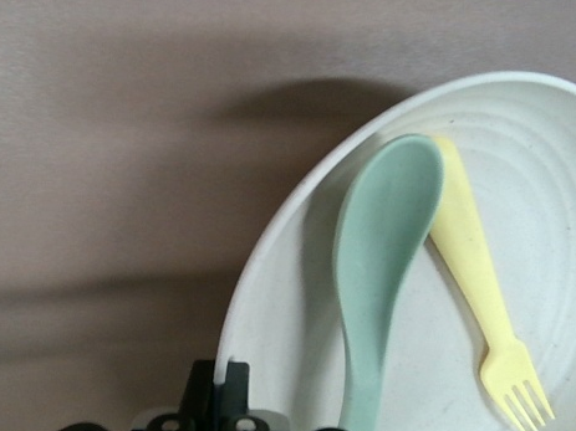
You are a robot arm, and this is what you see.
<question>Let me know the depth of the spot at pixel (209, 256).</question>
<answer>20.2 cm.</answer>
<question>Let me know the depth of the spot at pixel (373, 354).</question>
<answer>17.2 cm.</answer>
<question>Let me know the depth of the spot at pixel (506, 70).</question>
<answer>22.1 cm.</answer>
